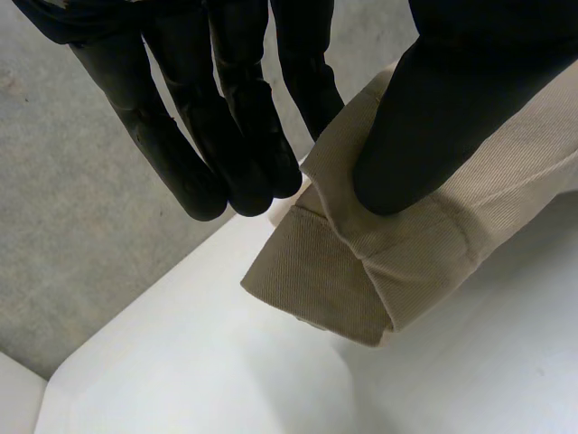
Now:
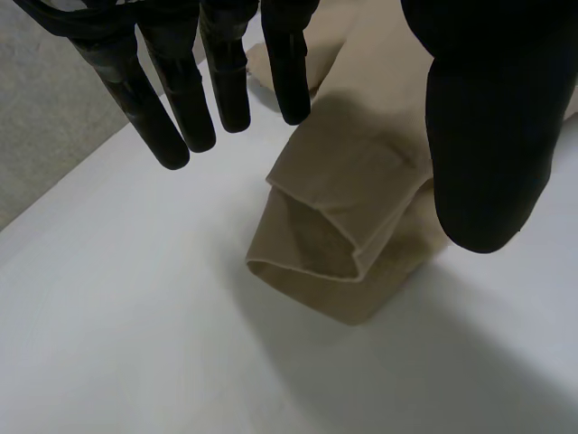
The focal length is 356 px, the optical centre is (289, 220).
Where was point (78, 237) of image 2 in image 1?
[149, 372]
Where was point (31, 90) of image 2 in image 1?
[115, 238]
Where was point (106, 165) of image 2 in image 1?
[168, 299]
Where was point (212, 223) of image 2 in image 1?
[264, 378]
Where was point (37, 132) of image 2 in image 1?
[114, 269]
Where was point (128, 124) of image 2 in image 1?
[185, 259]
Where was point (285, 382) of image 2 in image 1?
out of view
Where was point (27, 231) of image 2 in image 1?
[101, 357]
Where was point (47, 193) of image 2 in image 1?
[115, 319]
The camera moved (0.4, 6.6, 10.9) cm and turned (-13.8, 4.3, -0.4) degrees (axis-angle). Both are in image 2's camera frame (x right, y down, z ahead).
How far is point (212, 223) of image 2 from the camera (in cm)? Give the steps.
In image 1: (264, 378)
Lens distortion: small
Corrected for the turn = (264, 378) rotated by (13.8, -4.3, 0.4) degrees = (239, 284)
Shift in y = 284 − 223 = 61 px
Pixels from centre = 284 − 220 = 64 px
Depth = (focal length × move down − pixels from centre × move ahead) ÷ shift = (356 × 6.6 − 64 × 10.9) ÷ 61 = (2349.6 − 697.6) ÷ 61 = 1652 ÷ 61 = 27.1 cm
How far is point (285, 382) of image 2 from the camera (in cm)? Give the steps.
In image 1: out of view, so can't triangulate
Estimated depth ≈ 15.8 cm
